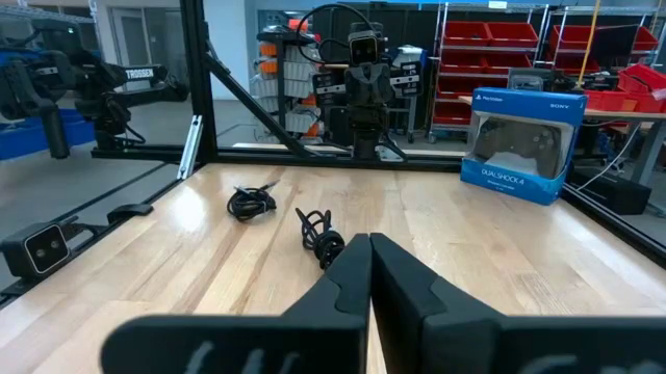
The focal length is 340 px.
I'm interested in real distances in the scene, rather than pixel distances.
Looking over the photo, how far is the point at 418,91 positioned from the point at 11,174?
13.011 ft

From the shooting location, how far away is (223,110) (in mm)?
5437

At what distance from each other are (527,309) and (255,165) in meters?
0.587

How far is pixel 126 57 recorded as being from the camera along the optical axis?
182.19 inches

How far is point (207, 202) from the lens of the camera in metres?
0.564

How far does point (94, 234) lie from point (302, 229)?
0.936 feet

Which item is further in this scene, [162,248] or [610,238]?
[610,238]

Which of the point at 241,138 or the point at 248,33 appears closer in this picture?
the point at 241,138

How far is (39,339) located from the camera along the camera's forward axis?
0.947ft

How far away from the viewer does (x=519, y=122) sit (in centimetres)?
58.3

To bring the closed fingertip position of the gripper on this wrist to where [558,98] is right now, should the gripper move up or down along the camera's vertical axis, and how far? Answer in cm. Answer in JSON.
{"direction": "up", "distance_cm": 16.1}

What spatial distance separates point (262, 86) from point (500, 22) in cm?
312.1

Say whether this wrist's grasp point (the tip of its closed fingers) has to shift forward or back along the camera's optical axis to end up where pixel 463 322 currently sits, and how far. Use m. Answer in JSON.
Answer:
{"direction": "back", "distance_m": 0.065}

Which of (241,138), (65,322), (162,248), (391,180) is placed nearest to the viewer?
(65,322)

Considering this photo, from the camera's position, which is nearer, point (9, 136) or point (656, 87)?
point (656, 87)

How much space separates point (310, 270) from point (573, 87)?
9.411 ft

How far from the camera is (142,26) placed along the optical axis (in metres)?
4.646

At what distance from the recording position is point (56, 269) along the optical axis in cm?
37.8

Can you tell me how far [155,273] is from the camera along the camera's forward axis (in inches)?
14.92

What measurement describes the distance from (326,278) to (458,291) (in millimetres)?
27

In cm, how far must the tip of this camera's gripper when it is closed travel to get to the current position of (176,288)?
31.6

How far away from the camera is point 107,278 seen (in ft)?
1.205

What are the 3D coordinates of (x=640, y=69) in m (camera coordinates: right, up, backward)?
(2.080, 0.802, -2.230)

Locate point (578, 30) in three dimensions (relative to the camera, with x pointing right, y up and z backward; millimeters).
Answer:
(2947, 1887, -3956)

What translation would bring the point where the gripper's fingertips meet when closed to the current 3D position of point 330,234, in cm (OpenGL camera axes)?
(-1.3, -3.5, -27.9)

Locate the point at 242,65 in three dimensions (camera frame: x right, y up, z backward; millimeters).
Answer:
(-1290, 1765, -4810)

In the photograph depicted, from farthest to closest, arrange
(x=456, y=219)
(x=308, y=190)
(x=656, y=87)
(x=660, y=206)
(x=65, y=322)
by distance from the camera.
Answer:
(x=660, y=206) > (x=656, y=87) > (x=308, y=190) > (x=456, y=219) > (x=65, y=322)
